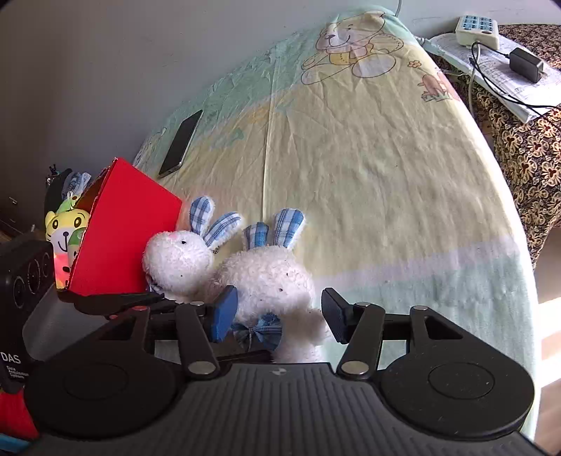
How much extra distance from the camera does point column 134, row 297 have compared with point column 183, row 419?
0.158m
how far is point column 108, row 244 from point column 348, row 28 in real life
0.529m
Is it point column 348, row 28 or point column 99, row 281 that's closer to the camera?
point column 99, row 281
